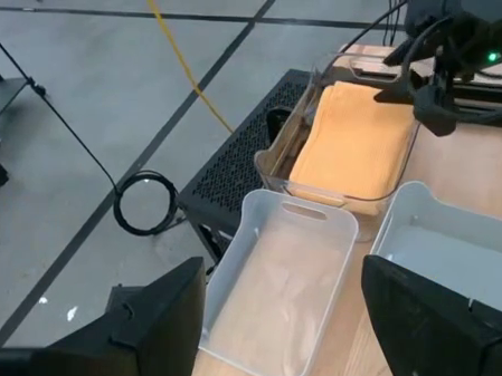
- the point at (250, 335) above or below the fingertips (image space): below
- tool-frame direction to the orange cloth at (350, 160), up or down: down
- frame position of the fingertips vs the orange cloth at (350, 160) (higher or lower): lower
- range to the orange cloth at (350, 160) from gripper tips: 41.2 cm
